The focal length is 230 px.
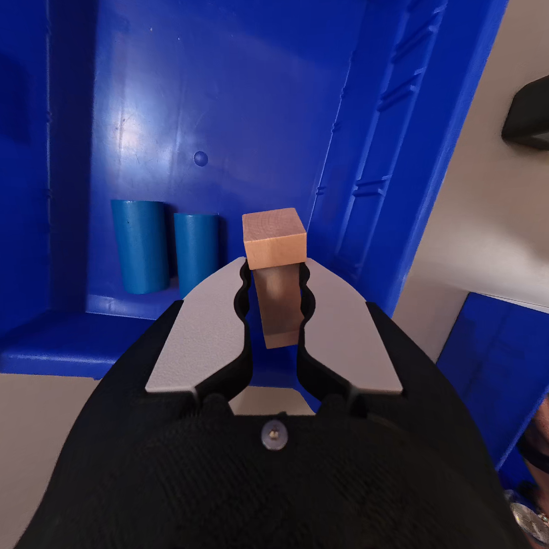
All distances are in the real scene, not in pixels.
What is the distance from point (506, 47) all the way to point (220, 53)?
25.4cm

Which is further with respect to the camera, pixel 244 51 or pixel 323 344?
pixel 244 51

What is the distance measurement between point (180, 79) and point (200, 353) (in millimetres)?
175

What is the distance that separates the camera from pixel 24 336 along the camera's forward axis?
0.474ft

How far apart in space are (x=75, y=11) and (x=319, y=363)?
0.748 ft

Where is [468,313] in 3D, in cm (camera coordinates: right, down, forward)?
(23.3, 4.7, 27.7)

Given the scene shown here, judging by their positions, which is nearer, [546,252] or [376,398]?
[376,398]

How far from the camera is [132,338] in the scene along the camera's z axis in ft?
0.55

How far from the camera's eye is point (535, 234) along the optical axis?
0.27 meters

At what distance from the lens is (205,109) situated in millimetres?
158

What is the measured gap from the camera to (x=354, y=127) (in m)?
0.15

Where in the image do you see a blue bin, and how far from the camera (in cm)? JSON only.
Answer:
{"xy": [371, 119], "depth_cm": 13.4}

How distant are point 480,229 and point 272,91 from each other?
0.859 feet

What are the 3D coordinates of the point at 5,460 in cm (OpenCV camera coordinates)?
(-23.7, 16.4, 20.3)

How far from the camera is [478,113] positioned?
0.715 ft

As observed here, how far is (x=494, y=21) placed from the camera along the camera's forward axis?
0.270 feet

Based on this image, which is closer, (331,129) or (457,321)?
(331,129)

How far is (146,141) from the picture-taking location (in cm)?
15.6

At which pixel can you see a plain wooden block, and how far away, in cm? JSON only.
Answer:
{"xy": [274, 237], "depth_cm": 10.7}
